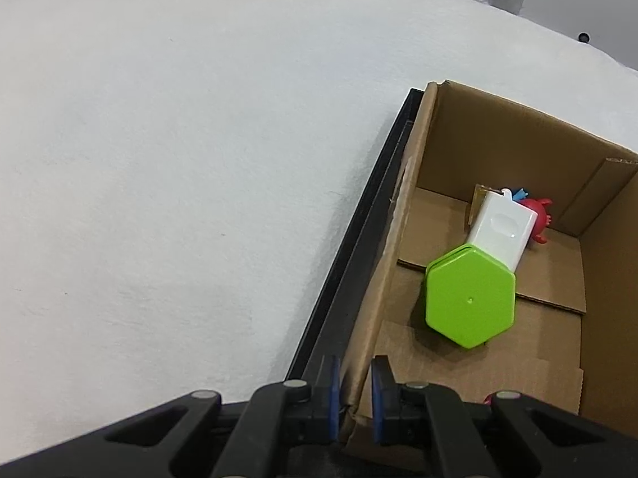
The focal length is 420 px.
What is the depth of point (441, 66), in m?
0.389
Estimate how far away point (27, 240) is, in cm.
25.2
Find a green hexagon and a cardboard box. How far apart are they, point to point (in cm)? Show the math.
Green hexagon: pixel (471, 290), depth ~ 19.9 cm
Cardboard box: pixel (589, 343), depth ~ 23.6 cm
Difference across the image ~ 10.0 cm
Depth difference = 23.6 - 19.9 = 3.7 cm
Straight-line distance = sqrt(difference across the image**2 + depth difference**2) = sqrt(10.0**2 + 3.7**2) = 10.7 cm
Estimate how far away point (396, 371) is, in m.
0.217
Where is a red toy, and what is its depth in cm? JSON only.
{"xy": [536, 204], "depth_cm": 26.2}
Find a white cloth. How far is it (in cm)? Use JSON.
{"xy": [146, 143], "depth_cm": 30.4}
